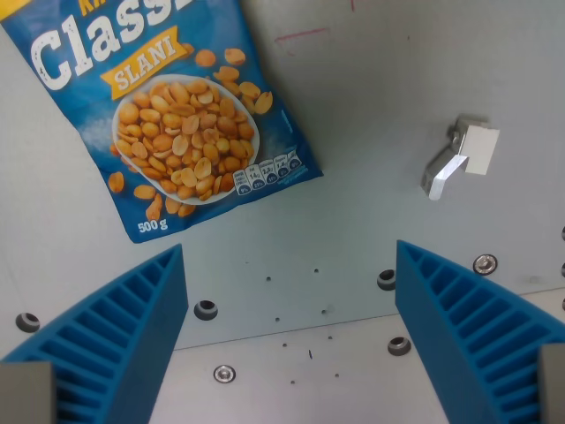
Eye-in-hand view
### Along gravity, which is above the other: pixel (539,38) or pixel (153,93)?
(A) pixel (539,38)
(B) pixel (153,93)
B

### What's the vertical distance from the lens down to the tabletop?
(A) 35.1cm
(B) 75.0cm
A

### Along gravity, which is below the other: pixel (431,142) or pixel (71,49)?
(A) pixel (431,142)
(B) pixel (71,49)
A

